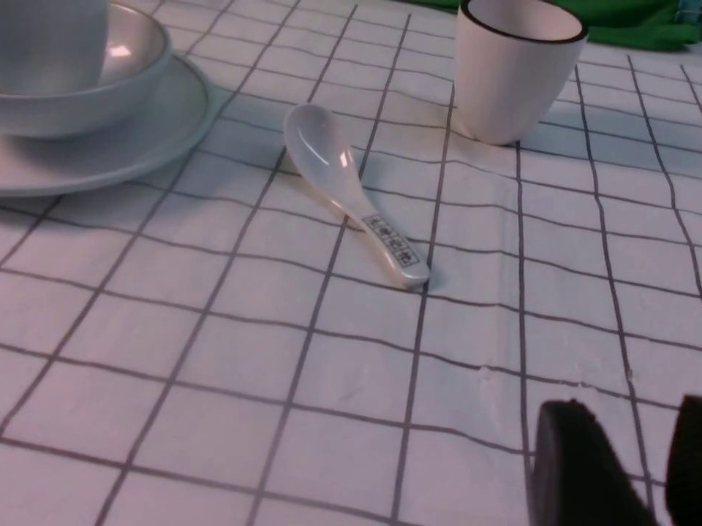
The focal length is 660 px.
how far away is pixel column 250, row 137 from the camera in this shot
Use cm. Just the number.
41.6
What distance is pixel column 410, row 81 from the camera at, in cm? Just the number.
49.4
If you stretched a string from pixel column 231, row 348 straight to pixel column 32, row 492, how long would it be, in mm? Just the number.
90
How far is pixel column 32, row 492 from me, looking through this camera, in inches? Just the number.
9.2
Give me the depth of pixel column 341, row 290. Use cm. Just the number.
32.3
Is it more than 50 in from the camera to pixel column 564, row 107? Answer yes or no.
no
